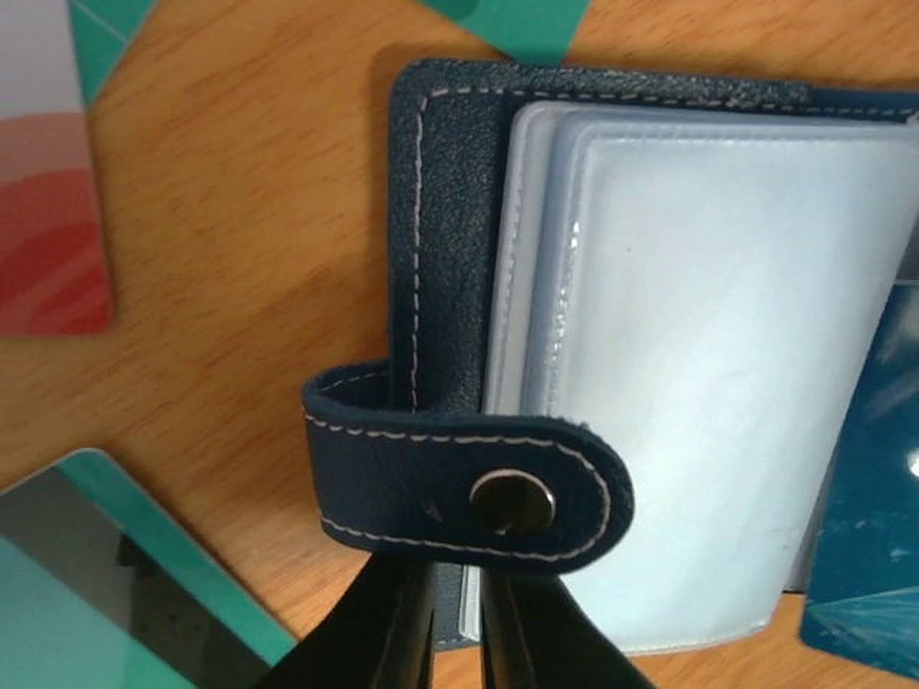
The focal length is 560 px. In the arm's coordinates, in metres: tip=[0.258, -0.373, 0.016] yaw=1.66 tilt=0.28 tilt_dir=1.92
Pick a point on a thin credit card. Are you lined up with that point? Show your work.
Thin credit card: pixel (534, 32)
Spot straight below the gripper: (458, 539)
Offset right in the image ~ 0.010 m
Offset up in the image ~ 0.077 m
Image right, in the arm's axes = (cos(yaw), sin(yaw)) = (cos(1.66), sin(1.66)) = (-0.089, 0.996)
Image up, in the arm's axes = (-sin(yaw), cos(yaw)) = (-0.996, -0.089)
Move = offset right * image right + offset up * image up = 0.010 * (-0.089, 0.996) + 0.077 * (-0.996, -0.089) = (-0.078, 0.003) m
Target = tip + move = (0.258, -0.373) + (-0.078, 0.003) = (0.180, -0.370) m
Length of the move = sqrt((-0.078)**2 + 0.003**2) = 0.078 m
Lined up (within 0.02 m)? 0.078 >= 0.02, so no
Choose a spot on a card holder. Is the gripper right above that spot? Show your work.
Card holder: pixel (394, 481)
Spot straight below the gripper: (458, 539)
Offset right in the image ~ -0.013 m
Offset up in the image ~ 0.026 m
Image right, in the arm's axes = (cos(yaw), sin(yaw)) = (cos(1.66), sin(1.66)) = (-0.089, 0.996)
Image up, in the arm's axes = (-sin(yaw), cos(yaw)) = (-0.996, -0.089)
Move = offset right * image right + offset up * image up = -0.013 * (-0.089, 0.996) + 0.026 * (-0.996, -0.089) = (-0.025, -0.015) m
Target = tip + move = (0.258, -0.373) + (-0.025, -0.015) = (0.233, -0.388) m
Length of the move = sqrt((-0.025)**2 + (-0.015)**2) = 0.029 m
Lined up (within 0.02 m)? 0.029 >= 0.02, so no
